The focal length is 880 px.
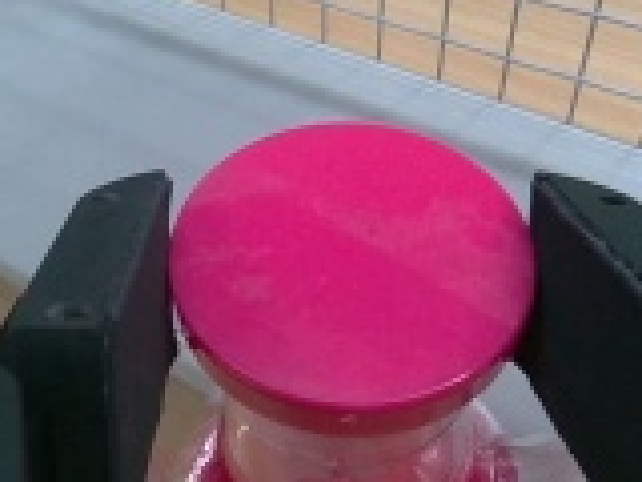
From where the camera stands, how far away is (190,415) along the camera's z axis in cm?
25.0

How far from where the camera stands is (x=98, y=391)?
70 mm

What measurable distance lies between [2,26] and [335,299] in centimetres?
32.3

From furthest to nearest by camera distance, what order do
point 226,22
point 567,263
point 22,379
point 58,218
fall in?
1. point 226,22
2. point 58,218
3. point 567,263
4. point 22,379

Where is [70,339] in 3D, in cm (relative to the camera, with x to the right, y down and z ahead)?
(-2.0, 0.8, 6.8)

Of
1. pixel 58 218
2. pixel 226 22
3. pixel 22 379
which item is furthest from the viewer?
pixel 226 22

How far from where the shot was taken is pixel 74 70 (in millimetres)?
338

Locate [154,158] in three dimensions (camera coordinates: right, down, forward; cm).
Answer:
(-5.8, -2.9, 30.1)

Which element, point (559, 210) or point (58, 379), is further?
point (559, 210)

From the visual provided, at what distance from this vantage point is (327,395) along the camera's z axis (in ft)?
0.267

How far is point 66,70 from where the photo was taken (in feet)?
1.111

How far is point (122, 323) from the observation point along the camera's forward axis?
73mm

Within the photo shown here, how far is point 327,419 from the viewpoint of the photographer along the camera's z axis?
0.271 ft

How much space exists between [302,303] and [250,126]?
23.1 cm

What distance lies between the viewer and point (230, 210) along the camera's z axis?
95 millimetres

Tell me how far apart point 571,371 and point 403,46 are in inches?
11.87

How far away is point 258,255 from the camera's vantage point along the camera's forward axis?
9.1cm

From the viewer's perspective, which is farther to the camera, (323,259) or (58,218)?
(58,218)

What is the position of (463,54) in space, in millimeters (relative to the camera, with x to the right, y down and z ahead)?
(60, -79, 370)

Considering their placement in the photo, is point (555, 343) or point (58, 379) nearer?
point (58, 379)

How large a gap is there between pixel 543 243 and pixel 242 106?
237 mm

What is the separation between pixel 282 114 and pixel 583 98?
12.1cm

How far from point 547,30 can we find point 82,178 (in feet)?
0.698
